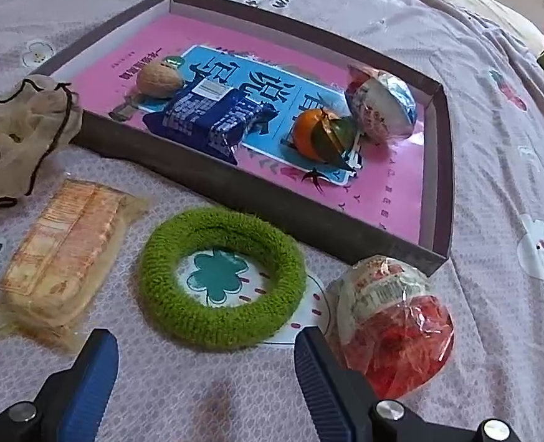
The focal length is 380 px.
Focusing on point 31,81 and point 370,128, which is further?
point 370,128

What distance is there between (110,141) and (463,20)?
701 mm

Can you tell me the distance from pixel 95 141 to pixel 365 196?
0.18m

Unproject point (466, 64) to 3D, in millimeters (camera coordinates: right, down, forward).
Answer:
(282, -218, 458)

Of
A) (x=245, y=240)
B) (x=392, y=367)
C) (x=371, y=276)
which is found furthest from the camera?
(x=245, y=240)

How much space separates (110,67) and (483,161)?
347 millimetres

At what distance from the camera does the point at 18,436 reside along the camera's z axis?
0.180 ft

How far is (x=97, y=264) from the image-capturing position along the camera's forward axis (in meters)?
0.16

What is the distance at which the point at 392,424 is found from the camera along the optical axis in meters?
0.07

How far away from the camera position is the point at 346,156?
0.24m

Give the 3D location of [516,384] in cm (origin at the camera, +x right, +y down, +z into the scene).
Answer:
(15.5, 9.5, 18.4)

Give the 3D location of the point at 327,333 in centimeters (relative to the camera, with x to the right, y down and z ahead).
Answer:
(2.9, 5.5, 18.4)

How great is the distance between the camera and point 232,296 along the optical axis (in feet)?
0.60

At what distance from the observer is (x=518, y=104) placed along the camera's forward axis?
437mm

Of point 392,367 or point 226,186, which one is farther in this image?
point 226,186

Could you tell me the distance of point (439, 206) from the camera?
9.64 inches

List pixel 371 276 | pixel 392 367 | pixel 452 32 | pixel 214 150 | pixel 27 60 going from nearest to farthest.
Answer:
pixel 392 367, pixel 371 276, pixel 214 150, pixel 27 60, pixel 452 32

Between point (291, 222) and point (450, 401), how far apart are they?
134 mm

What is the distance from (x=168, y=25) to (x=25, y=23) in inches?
6.22

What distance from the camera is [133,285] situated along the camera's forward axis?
0.17m

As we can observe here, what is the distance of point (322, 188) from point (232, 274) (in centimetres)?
9.1

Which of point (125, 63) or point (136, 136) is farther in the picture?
point (125, 63)

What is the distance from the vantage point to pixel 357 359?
15.8cm
